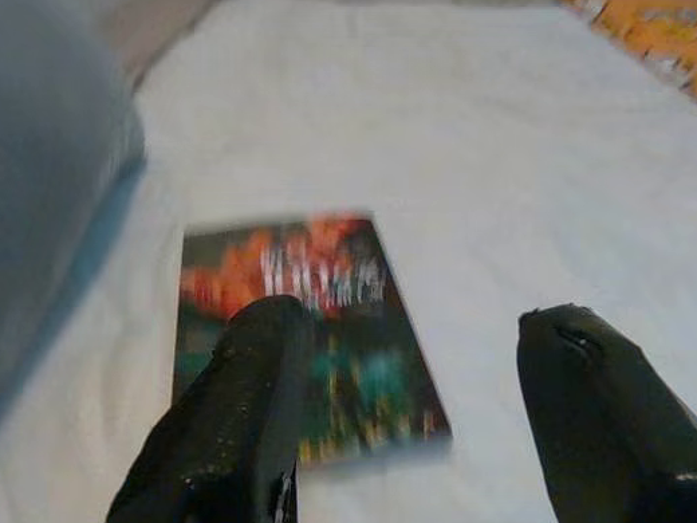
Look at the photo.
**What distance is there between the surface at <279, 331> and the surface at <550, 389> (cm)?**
approximately 4.3 cm

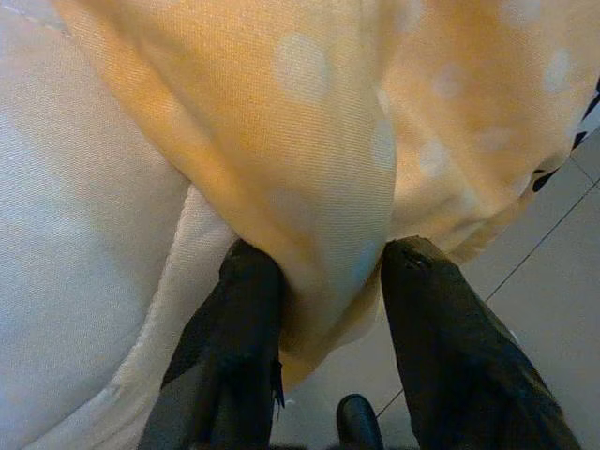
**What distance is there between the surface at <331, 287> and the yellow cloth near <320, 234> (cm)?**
approximately 1.6 cm

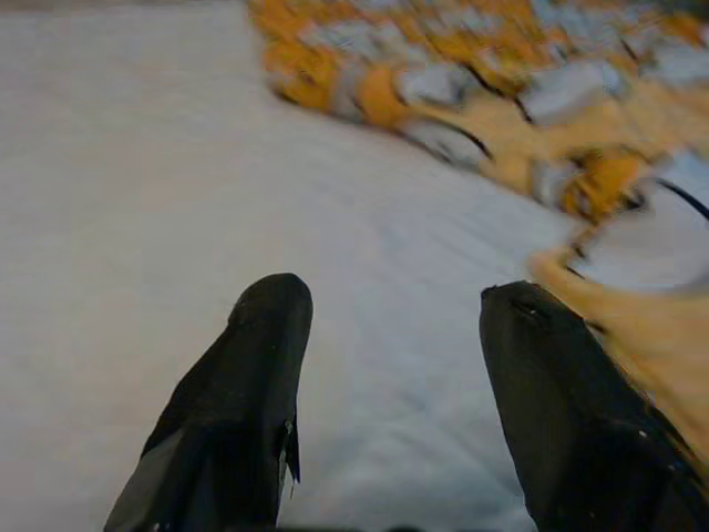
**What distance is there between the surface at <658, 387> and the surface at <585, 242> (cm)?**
approximately 13.0 cm

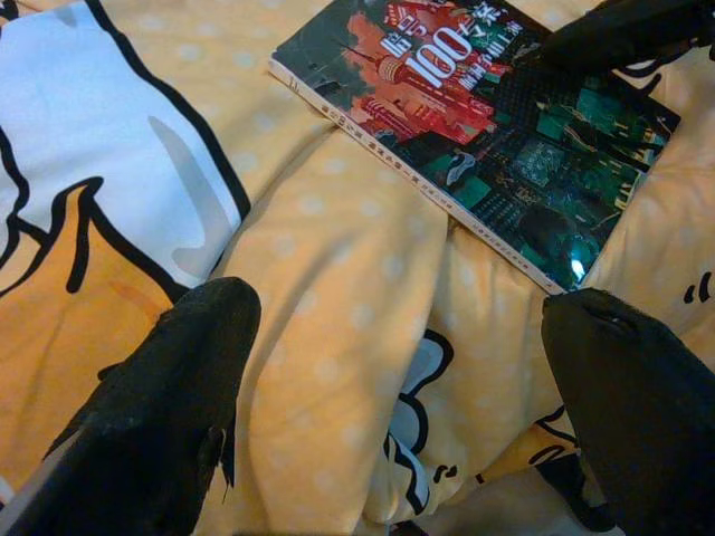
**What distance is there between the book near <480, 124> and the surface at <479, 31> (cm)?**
approximately 6.5 cm

